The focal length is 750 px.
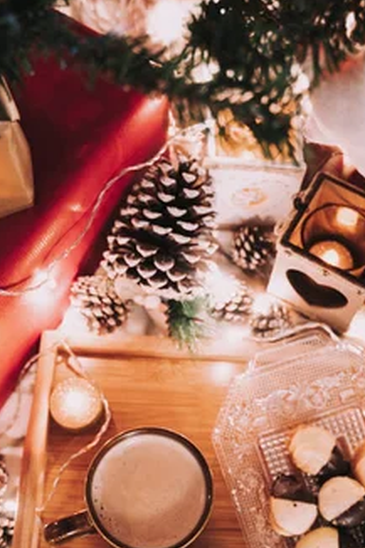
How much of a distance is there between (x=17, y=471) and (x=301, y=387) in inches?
14.5

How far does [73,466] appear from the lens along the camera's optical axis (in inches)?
31.2

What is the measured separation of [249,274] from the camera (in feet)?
3.20

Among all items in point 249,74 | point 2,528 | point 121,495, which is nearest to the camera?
point 249,74

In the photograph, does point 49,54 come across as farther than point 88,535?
No

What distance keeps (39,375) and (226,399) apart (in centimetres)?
21

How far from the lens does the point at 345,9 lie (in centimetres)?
55

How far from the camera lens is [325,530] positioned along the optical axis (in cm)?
72

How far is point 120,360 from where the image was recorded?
0.85 meters

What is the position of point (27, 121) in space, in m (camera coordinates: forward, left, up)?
(0.86, 0.18, 0.17)

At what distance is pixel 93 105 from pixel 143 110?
0.06 meters

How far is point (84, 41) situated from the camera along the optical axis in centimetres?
54

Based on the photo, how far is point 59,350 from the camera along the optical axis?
33.5 inches

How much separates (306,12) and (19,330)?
47 cm

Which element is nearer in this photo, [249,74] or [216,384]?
[249,74]

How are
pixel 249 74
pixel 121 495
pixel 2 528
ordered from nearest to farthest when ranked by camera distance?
pixel 249 74
pixel 121 495
pixel 2 528

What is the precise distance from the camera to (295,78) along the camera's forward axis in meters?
0.54

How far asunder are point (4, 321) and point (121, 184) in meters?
0.24

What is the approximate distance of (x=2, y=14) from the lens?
0.54 metres

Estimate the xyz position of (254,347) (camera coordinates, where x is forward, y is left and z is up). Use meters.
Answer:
(0.85, -0.08, -0.08)

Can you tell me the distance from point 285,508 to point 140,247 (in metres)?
0.31

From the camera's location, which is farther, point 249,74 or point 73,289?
point 73,289

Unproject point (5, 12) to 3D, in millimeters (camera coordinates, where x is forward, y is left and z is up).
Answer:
(542, 126, 187)
